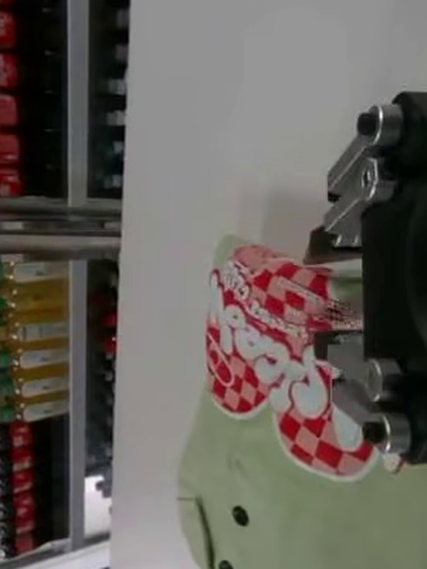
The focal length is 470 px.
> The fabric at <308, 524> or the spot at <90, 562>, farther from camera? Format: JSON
{"result": "spot at <90, 562>"}
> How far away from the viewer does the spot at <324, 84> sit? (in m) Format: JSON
{"result_m": 0.272}
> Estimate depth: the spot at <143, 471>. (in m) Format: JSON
{"result_m": 0.562}
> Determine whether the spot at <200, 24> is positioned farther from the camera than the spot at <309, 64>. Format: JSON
{"result": true}
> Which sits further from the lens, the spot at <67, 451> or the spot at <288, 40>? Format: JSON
{"result": "spot at <67, 451>"}
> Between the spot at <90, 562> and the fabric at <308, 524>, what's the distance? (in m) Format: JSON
{"result_m": 2.417}
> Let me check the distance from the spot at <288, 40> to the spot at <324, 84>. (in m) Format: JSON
{"result_m": 0.047}
